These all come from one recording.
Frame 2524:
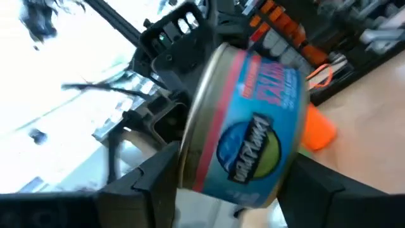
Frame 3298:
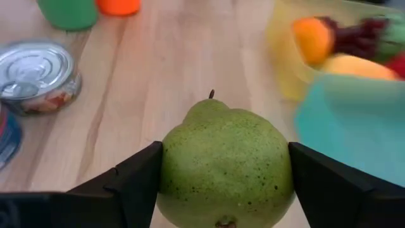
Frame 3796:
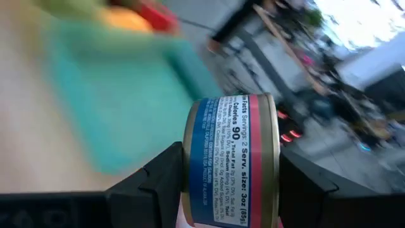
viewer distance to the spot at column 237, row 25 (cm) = 243.5
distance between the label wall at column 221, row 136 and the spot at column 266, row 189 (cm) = 2.9
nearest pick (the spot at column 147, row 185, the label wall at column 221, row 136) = spot at column 147, row 185
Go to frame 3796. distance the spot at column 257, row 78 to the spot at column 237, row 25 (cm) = 71.7
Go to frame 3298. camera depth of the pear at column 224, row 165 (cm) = 8.4
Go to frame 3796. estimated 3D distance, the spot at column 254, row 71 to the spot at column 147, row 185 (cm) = 277.4
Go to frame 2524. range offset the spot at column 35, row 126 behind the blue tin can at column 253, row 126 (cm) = 209.7
